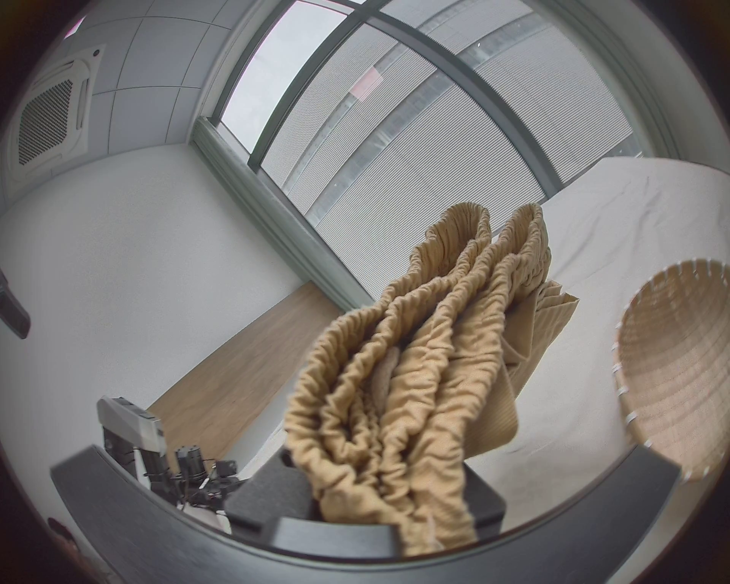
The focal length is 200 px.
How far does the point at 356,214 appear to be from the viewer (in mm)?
1301

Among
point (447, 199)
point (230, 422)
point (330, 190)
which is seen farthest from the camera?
point (330, 190)

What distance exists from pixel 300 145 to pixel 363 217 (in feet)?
2.421

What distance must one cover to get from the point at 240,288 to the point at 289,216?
616mm

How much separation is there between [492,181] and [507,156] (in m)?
0.166

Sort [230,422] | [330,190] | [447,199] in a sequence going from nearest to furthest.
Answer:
[230,422] → [447,199] → [330,190]

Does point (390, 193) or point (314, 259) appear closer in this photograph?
point (390, 193)

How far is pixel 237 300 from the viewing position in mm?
1119

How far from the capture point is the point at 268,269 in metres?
1.390

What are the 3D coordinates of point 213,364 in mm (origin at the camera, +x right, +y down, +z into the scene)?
(-759, 357, 804)

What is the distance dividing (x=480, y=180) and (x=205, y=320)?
172.9 centimetres

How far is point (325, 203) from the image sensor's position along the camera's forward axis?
1.354 m

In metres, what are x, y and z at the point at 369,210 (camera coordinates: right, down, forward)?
(0.027, -0.543, 1.250)

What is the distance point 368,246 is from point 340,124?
2.789ft

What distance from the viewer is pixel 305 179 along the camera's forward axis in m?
1.322

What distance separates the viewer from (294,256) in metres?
1.453

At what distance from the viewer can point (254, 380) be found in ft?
2.950

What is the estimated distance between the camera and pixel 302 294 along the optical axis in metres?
1.404

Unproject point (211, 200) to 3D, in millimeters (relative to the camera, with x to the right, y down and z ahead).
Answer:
(-1267, -761, 1280)

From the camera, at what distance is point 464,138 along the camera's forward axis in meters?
0.831

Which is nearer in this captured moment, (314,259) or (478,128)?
(478,128)

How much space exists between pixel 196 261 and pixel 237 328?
52.5 centimetres

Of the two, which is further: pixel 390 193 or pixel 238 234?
pixel 238 234
